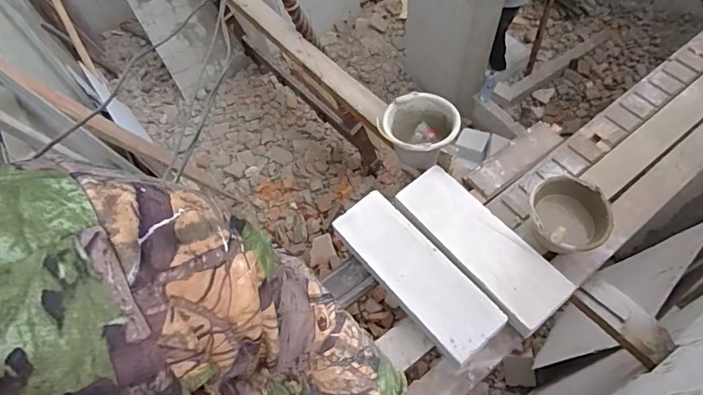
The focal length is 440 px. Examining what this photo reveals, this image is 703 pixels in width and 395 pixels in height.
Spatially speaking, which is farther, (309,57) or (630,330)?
(309,57)

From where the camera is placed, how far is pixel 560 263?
1524 millimetres

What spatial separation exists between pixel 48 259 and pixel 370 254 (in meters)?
1.39

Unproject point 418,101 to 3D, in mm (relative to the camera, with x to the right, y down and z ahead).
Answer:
(272, -384, 1749)

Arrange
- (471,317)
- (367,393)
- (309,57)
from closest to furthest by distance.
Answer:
(367,393), (471,317), (309,57)

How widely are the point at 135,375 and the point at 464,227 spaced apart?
1379 millimetres

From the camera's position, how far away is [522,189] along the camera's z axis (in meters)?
1.63

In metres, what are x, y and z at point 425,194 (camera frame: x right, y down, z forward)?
(0.265, -0.012, 1.568)

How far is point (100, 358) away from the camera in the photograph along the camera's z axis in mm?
172

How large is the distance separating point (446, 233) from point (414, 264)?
0.15 metres

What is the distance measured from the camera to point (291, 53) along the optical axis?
2208 millimetres

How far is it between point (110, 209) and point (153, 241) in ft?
0.07

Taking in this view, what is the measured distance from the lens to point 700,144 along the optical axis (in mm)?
1591

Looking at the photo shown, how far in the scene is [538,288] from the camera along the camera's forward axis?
1.34m

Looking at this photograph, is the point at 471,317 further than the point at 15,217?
Yes

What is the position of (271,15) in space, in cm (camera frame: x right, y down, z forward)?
(-42.9, -98.9, 238.2)

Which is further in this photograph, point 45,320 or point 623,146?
point 623,146

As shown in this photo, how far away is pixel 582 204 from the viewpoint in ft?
4.65

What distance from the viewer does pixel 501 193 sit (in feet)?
5.45

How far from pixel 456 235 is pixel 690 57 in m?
1.37

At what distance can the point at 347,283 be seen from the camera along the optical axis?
5.107ft

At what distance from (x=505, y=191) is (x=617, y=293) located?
1.630ft

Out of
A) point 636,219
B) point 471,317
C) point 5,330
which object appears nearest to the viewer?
point 5,330
